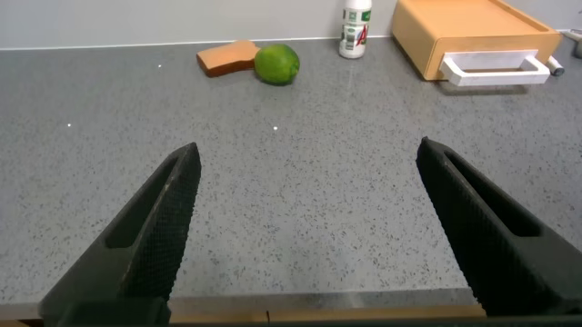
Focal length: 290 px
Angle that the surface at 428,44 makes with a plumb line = 0 degrees
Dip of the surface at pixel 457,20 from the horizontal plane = 1 degree
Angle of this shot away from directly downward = 45 degrees
